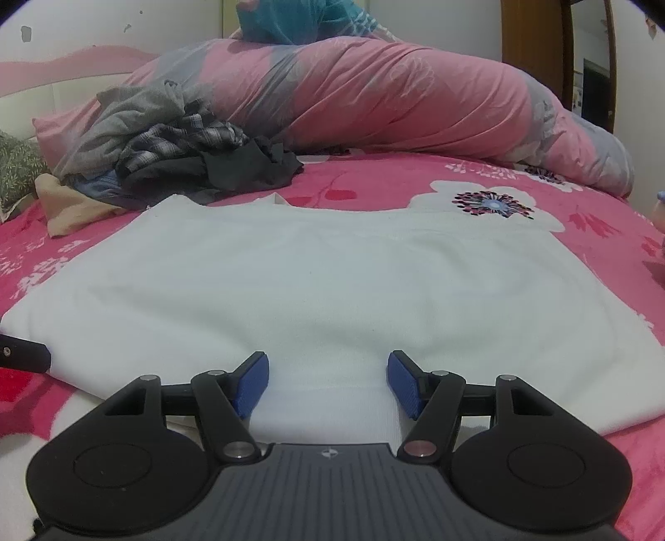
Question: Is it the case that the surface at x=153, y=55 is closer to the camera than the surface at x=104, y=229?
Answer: nope

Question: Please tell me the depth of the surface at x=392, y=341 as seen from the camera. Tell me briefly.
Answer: Looks like 6.2 inches.

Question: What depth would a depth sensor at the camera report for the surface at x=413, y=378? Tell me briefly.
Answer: 3.9 inches.

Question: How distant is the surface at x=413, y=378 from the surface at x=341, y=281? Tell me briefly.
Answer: Straight line: 4.5 inches.

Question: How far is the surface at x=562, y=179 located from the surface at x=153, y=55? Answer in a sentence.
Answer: That's roughly 70.5 inches.

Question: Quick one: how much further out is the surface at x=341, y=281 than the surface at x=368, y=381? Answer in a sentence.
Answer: Depth difference is 3.2 inches.

